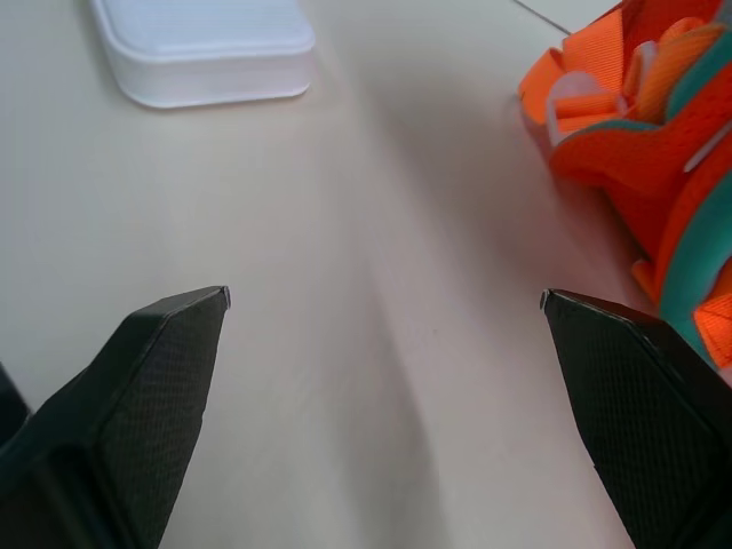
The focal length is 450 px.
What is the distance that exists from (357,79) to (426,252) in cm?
11.2

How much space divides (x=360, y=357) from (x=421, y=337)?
0.92 inches

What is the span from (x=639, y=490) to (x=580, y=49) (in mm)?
210

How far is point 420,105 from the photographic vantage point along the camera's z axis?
0.232 meters

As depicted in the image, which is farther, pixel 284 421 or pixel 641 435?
pixel 284 421

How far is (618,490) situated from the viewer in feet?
0.237

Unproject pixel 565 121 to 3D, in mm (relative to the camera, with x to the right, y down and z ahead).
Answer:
(94, -70, 204)

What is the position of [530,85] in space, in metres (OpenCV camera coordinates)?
(0.087, -0.097, 0.230)

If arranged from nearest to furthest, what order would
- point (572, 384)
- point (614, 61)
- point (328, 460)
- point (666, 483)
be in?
point (666, 483) → point (572, 384) → point (328, 460) → point (614, 61)

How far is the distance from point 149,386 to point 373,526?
0.084 m

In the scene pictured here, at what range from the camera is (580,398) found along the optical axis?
83 millimetres

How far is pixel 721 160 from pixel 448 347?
0.100 meters

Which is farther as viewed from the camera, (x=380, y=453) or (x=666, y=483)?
(x=380, y=453)

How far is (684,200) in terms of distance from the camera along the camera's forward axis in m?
0.145

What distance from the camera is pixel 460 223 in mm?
189

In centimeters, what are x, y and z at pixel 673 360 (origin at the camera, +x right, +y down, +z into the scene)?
(4.5, 1.2, 6.4)

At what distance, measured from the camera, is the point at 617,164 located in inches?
6.88

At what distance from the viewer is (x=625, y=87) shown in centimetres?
19.0

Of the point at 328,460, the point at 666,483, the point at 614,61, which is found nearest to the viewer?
the point at 666,483

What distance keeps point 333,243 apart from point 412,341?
0.048m

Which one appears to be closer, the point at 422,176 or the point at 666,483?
the point at 666,483

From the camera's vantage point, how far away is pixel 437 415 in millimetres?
141

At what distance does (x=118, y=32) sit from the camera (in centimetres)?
16.6
